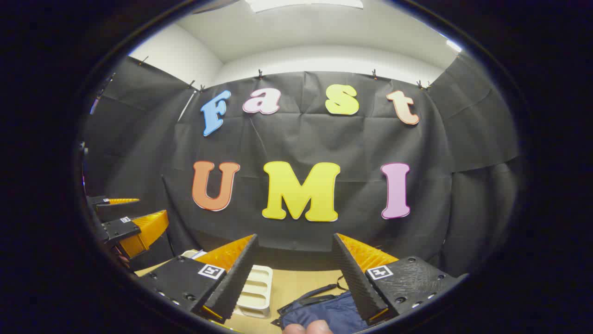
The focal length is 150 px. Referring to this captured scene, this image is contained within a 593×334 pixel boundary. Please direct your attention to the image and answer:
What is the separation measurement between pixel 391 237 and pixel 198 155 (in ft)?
3.903

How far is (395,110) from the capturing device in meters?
0.661

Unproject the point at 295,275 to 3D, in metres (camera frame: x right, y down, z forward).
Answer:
(0.010, 0.570, 0.670)

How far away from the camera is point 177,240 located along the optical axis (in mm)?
726

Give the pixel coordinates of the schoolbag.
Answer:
(324,313)

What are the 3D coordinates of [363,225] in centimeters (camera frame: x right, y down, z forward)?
(32.5, 23.3, 63.5)

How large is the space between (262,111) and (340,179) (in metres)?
0.603

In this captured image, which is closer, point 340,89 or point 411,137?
point 411,137

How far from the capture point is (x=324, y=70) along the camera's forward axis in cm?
78.8

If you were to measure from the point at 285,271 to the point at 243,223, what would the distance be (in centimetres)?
38.1

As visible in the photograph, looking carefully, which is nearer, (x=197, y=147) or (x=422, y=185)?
(x=422, y=185)

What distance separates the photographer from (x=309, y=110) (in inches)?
29.26

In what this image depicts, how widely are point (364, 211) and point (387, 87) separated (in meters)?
0.909

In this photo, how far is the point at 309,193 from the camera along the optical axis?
2.263ft

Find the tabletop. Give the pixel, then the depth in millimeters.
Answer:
[296,283], 597 millimeters

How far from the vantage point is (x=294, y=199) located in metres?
0.697

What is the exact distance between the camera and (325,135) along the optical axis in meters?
0.714

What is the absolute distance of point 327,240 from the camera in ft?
2.137
